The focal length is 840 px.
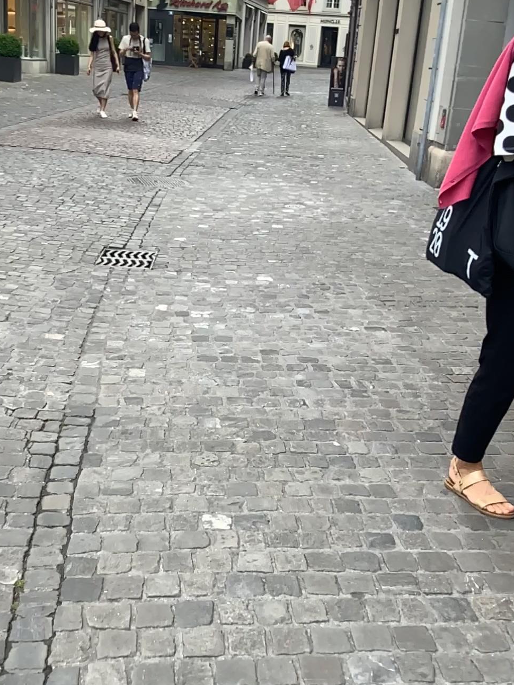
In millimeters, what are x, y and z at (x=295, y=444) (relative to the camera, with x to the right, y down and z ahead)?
(140, 370, 3073)

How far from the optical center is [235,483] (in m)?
2.76

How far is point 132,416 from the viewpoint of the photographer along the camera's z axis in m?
3.24

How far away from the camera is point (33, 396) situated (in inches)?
132

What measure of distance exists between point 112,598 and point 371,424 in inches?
57.2

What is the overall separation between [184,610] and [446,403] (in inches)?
70.1

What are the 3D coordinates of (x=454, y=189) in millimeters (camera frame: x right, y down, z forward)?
(566, -438, 2452)

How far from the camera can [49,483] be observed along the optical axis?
2.68 meters

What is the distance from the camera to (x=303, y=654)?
1.96 m

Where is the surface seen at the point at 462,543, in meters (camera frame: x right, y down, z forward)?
(0.60, 0.59, 2.47)

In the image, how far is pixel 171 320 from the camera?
438 centimetres

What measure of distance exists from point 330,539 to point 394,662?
21.3 inches

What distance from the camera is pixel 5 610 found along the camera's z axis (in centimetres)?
204

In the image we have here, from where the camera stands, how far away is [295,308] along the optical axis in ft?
15.3

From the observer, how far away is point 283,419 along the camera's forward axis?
3.27 m
